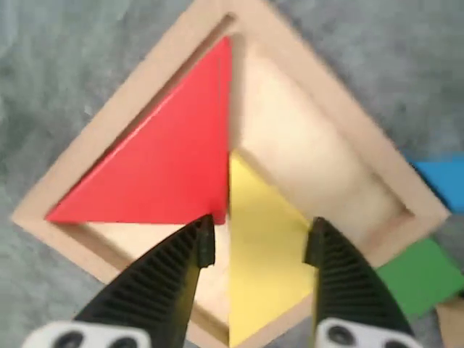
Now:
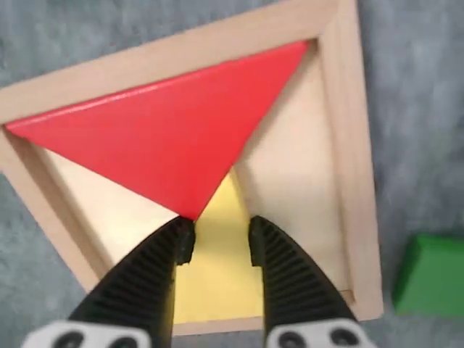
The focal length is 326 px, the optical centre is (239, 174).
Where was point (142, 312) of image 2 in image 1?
on the gripper
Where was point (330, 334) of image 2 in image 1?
on the gripper
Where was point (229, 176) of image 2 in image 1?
moved
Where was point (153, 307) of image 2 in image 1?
on the gripper
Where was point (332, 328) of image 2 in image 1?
on the gripper
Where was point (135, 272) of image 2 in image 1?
on the gripper
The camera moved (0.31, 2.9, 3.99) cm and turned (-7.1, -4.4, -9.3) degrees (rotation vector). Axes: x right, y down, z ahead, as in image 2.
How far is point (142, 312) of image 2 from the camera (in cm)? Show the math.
In image 1: it moves with the camera, so can't triangulate
Depth: about 8.1 cm
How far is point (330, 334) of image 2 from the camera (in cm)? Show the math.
In image 1: it moves with the camera, so can't triangulate
Depth: about 7.4 cm
